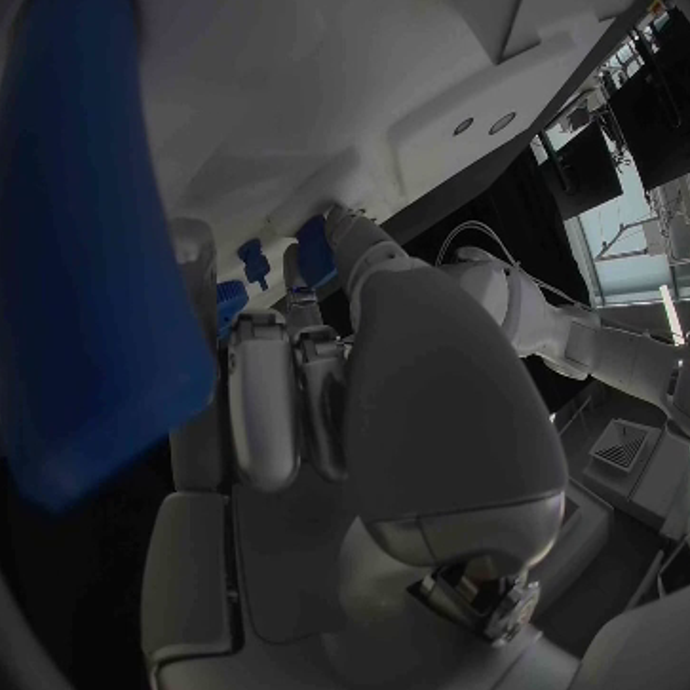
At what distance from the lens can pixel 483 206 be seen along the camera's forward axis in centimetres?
120.7

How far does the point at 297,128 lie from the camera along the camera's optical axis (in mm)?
67

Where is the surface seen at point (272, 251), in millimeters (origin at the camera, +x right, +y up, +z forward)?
(-47, 47, 158)

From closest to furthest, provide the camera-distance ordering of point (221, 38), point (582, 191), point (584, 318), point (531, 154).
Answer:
point (221, 38) → point (584, 318) → point (582, 191) → point (531, 154)

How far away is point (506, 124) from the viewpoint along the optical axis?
0.424 feet

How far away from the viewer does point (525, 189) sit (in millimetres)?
1091

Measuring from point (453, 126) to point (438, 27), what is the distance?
63mm

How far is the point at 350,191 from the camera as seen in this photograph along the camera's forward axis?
121mm

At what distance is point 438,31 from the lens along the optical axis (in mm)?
50

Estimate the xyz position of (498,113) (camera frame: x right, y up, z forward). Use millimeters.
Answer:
(91, 107, 107)

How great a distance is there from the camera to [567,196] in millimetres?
976

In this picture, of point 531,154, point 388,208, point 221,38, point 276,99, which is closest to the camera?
point 221,38

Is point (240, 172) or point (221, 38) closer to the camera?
point (221, 38)

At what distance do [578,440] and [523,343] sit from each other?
104.56 inches

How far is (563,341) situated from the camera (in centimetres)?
36.4

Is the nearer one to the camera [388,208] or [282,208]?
[282,208]

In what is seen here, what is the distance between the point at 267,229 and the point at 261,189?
37 millimetres

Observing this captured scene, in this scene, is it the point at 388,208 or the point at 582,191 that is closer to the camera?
the point at 388,208

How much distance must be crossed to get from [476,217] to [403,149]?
140.7 centimetres

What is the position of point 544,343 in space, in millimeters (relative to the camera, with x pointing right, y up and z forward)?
(345, -8, 362)

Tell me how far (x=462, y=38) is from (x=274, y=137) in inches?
2.81

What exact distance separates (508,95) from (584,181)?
4.797 feet

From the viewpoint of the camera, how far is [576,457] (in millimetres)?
1766
